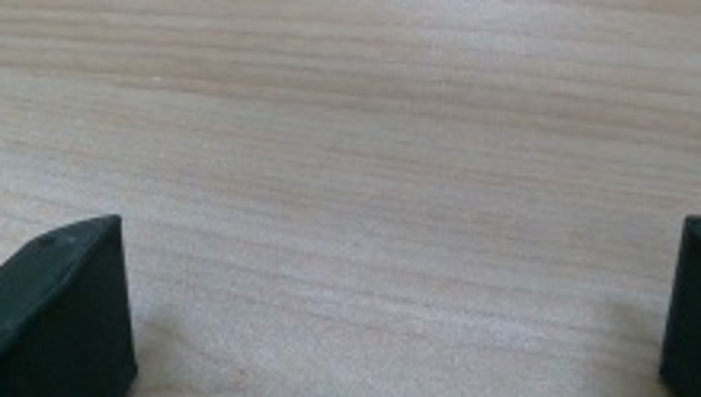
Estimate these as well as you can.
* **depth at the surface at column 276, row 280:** 0.109 metres
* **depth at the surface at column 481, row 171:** 0.119 metres
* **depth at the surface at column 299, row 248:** 0.112 metres
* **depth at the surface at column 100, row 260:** 0.081 metres
